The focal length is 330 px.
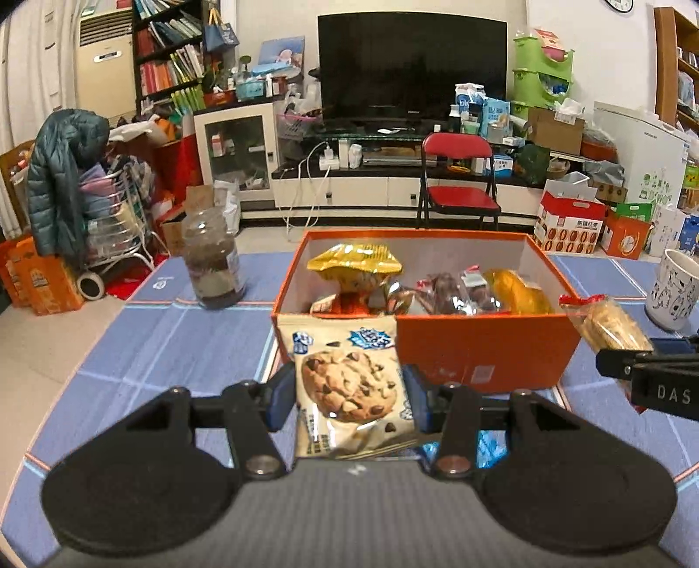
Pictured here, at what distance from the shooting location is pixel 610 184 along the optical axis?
4.269 feet

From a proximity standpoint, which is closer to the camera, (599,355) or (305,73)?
(599,355)

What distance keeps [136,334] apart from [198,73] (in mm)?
1875

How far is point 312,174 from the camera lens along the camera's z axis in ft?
4.990

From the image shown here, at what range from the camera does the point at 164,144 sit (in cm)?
135.9

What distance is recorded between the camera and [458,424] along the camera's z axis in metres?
0.078

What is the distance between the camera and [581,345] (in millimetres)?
352

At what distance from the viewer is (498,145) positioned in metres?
1.396

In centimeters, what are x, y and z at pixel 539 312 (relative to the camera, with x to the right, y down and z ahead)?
(18.7, 2.3, 30.2)

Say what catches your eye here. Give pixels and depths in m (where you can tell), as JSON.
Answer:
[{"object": "glass jar", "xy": [213, 262]}, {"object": "orange box", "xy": [481, 350], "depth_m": 0.266}, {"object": "chocolate-chip cookie packet", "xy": [350, 385], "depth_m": 0.139}]

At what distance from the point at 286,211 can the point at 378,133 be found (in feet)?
2.019

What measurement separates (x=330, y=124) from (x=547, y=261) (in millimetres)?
1591

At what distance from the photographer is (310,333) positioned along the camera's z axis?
0.544ft

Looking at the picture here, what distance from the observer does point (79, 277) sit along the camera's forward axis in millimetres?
1082

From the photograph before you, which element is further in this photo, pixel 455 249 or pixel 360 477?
pixel 455 249

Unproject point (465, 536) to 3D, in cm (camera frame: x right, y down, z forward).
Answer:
(1.7, 4.1, 4.0)

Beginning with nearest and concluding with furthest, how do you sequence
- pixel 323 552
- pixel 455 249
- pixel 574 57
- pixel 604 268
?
pixel 323 552 → pixel 455 249 → pixel 604 268 → pixel 574 57

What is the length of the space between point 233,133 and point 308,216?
2.207 feet
